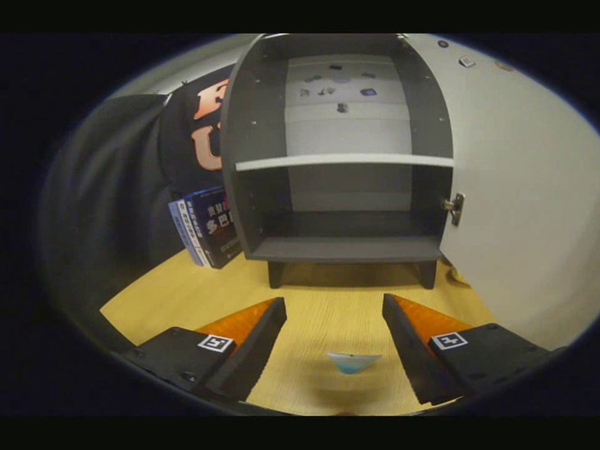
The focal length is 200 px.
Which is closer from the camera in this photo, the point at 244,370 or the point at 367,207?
the point at 244,370

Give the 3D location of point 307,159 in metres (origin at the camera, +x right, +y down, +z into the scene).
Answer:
(0.009, -0.110, 0.285)

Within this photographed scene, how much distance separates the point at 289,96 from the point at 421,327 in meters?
0.634

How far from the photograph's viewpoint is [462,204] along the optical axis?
8.45 inches

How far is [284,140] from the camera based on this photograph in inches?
20.52

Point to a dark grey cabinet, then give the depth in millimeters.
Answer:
[339,156], 271 millimeters

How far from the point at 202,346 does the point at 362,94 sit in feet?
2.035

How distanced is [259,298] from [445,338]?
13.78 inches

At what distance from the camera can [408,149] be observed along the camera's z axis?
45.5cm

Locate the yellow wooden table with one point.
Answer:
(329, 300)

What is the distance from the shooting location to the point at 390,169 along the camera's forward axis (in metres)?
0.474

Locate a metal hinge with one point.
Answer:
(454, 208)

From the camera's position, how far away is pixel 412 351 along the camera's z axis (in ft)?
0.225

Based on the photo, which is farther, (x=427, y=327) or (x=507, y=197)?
(x=507, y=197)

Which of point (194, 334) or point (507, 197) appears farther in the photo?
point (507, 197)

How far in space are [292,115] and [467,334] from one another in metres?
0.611

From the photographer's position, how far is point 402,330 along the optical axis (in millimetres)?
89

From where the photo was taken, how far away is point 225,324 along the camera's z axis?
0.101m

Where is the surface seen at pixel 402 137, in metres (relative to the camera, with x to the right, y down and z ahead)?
(0.259, -0.271, 0.446)

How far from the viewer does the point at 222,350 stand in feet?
0.223
